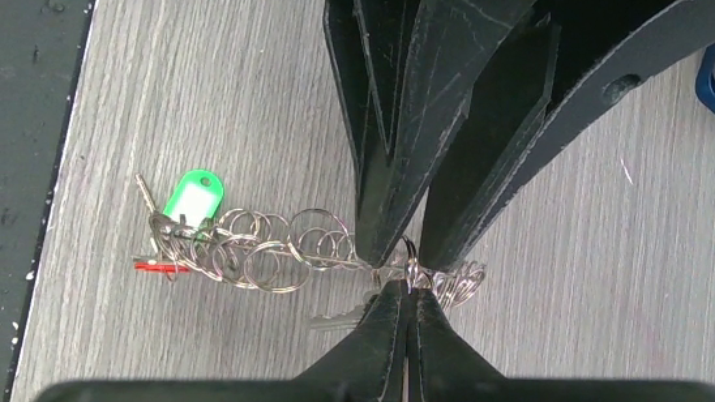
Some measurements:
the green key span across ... 23 millimeters
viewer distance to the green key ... 271 millimeters
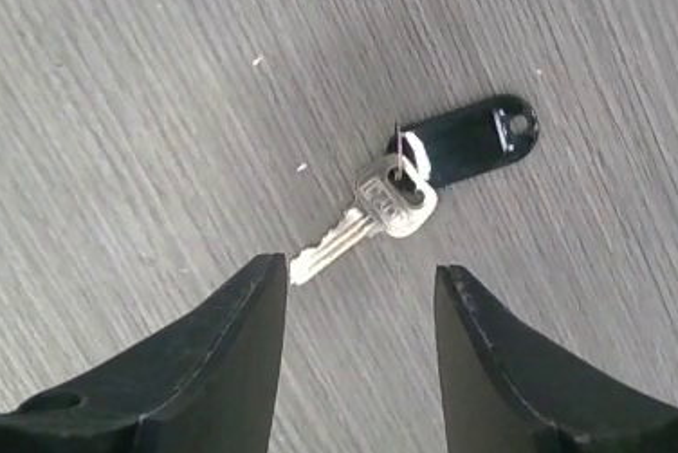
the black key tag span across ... 21 millimeters
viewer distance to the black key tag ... 216 millimeters
